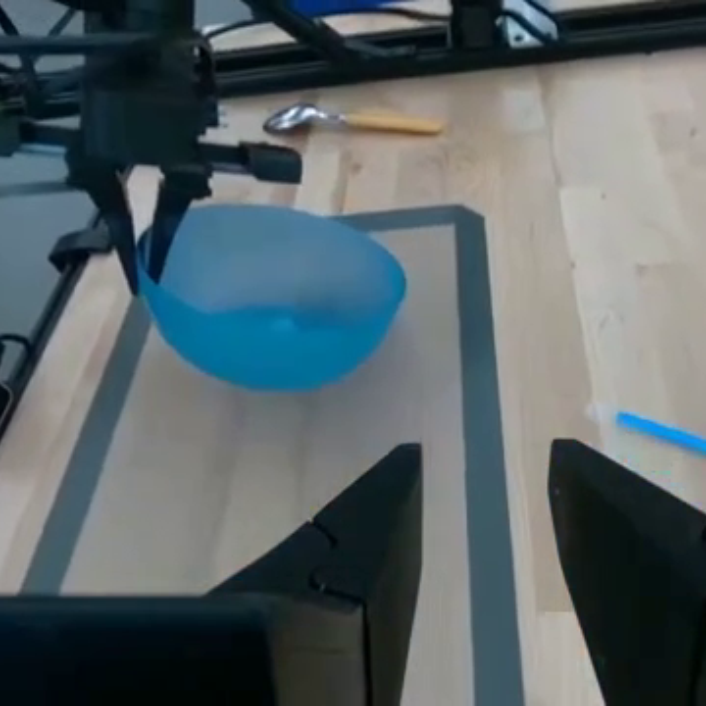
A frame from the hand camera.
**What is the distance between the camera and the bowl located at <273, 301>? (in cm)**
It's 47.6 cm away.

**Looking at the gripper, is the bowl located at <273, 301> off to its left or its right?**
Pretty sure it's left.

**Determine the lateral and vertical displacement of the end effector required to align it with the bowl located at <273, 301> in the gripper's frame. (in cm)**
Move 12.3 cm to the left and 7.2 cm down.

